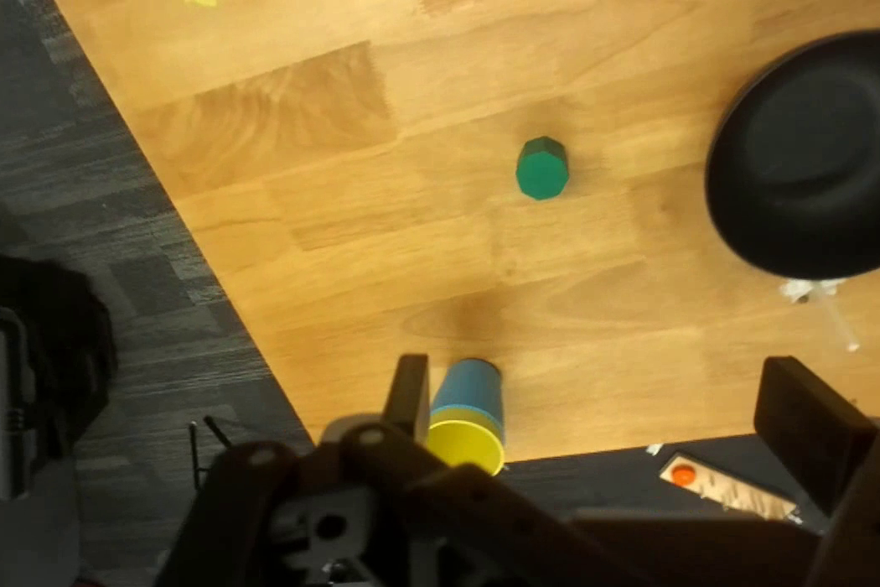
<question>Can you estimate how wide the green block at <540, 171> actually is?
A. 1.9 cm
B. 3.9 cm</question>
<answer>B.</answer>
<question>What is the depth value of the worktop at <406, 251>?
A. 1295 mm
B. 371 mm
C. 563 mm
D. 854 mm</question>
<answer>C.</answer>
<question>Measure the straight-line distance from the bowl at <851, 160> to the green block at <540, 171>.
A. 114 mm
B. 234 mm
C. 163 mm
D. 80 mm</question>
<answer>B.</answer>
